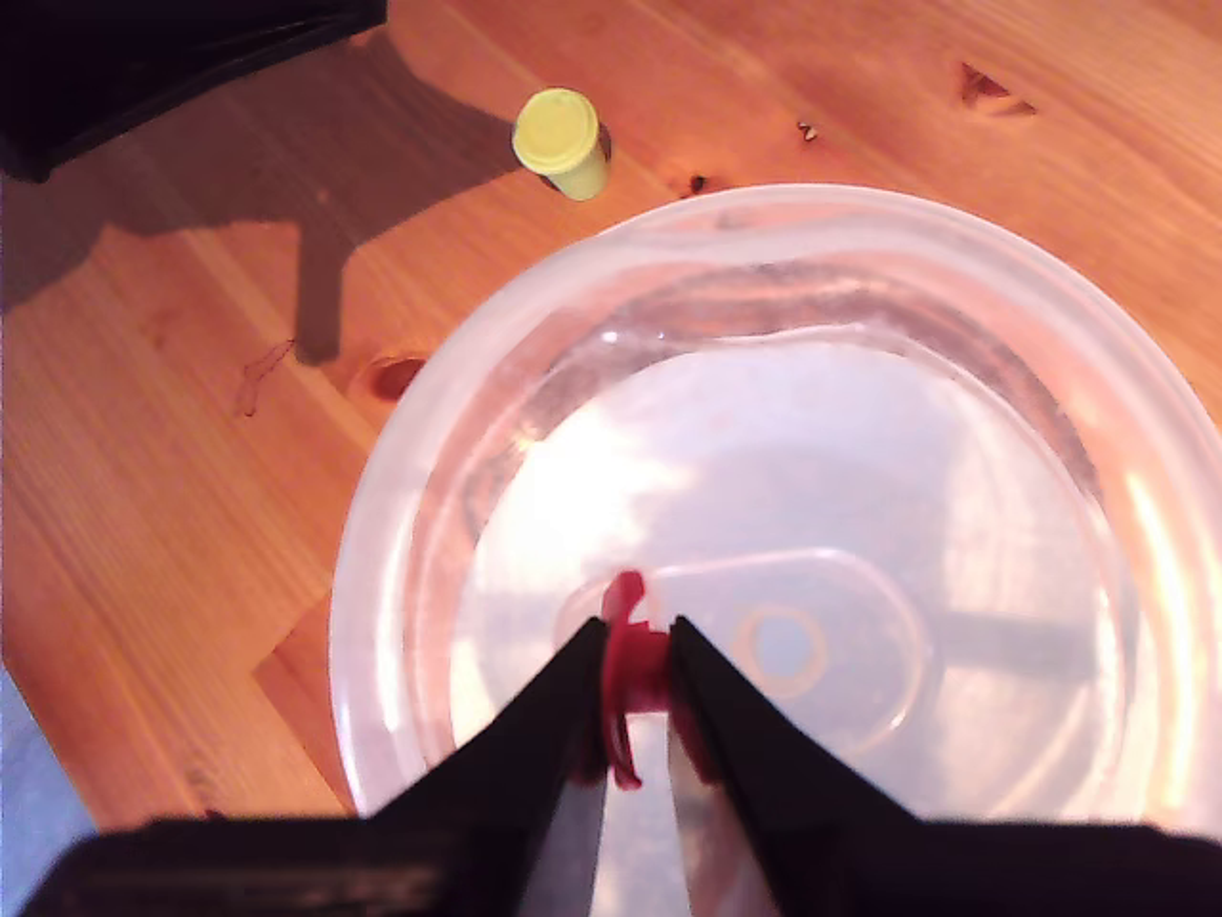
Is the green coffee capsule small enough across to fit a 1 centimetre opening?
no

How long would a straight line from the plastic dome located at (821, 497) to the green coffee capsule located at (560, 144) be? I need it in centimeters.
16.7 centimetres

